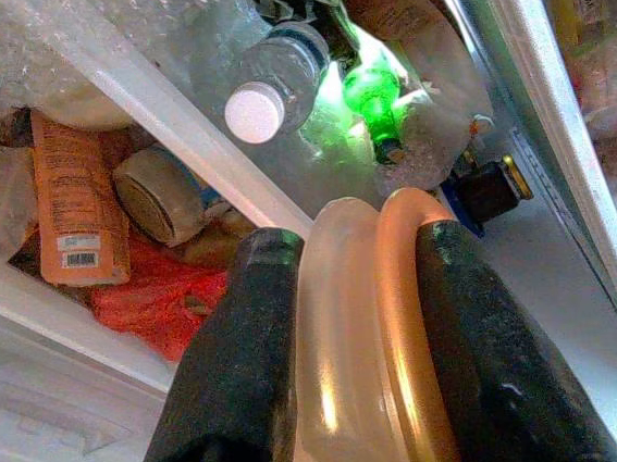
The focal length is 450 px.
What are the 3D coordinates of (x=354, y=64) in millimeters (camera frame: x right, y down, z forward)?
(46, -166, 436)

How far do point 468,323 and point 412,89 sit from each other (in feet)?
1.370

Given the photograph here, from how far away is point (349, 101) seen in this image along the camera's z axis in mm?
453

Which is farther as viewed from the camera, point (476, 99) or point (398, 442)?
point (476, 99)

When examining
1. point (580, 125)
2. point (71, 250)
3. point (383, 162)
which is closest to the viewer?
point (580, 125)

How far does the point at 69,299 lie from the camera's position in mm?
329

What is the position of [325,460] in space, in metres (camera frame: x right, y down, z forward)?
(0.003, 0.035, 0.068)

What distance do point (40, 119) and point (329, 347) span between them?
11.88 inches

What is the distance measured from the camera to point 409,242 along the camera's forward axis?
3.49 inches

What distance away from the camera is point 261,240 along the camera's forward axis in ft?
0.292

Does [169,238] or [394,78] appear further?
[394,78]

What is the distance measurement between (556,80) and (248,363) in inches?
7.81

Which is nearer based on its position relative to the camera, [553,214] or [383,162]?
[383,162]

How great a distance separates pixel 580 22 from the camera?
0.626 feet

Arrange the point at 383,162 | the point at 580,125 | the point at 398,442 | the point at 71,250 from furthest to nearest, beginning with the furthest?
1. the point at 383,162
2. the point at 71,250
3. the point at 580,125
4. the point at 398,442

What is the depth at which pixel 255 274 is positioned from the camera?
78mm

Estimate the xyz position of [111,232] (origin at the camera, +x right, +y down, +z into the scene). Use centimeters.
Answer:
(-13.9, 0.1, 31.7)

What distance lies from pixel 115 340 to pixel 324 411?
1.045ft

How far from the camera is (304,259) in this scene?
0.090m

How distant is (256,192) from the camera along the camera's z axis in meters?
0.220

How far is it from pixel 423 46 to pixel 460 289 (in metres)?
0.378

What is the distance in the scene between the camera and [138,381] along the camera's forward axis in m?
0.365

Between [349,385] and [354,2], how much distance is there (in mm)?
375
